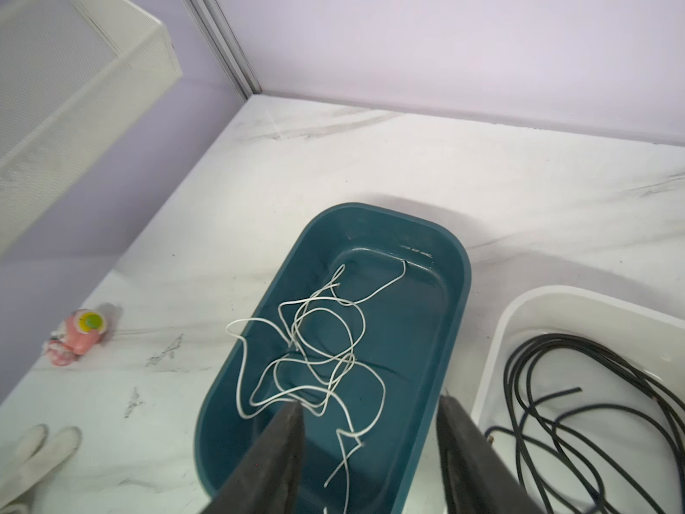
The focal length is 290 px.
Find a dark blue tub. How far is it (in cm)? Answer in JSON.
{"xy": [362, 236], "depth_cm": 31.7}
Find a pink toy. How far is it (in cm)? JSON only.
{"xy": [82, 329], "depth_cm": 33.2}
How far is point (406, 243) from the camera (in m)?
0.295
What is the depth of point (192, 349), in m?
0.326
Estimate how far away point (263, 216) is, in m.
0.397
